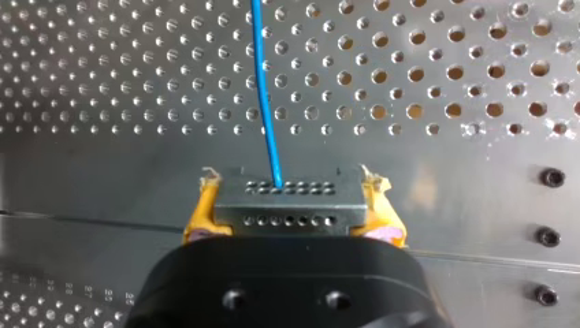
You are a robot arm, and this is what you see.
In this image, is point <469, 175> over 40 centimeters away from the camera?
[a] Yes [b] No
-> b
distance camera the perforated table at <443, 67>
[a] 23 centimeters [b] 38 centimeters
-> a
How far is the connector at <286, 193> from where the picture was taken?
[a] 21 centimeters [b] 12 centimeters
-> b
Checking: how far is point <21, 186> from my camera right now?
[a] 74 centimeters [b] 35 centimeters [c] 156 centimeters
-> b
